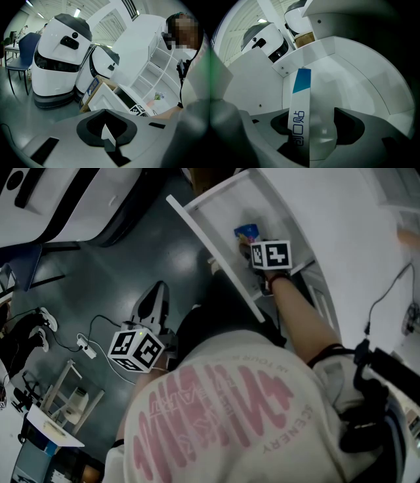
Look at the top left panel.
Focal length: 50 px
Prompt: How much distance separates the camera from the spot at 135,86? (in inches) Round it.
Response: 33

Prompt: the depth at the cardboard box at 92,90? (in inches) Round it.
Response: 22

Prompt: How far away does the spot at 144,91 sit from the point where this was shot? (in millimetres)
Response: 718

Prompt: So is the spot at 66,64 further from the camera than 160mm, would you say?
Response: yes

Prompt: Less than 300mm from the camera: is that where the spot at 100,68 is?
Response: no

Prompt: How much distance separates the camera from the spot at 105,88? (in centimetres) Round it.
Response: 26

